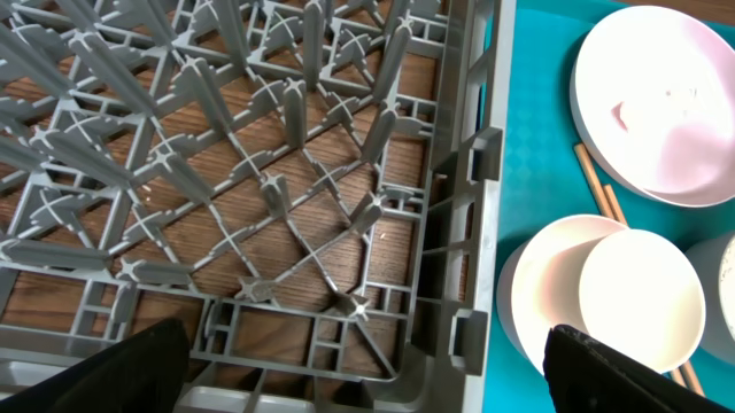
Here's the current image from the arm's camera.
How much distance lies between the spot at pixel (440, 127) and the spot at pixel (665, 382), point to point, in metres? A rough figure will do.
0.22 m
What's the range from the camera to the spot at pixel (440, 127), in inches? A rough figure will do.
11 in
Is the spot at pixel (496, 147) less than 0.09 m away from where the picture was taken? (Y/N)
N
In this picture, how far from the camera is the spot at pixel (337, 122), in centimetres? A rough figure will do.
28 cm
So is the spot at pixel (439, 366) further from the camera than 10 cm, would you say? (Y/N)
Y
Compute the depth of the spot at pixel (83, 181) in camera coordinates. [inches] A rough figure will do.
9 in
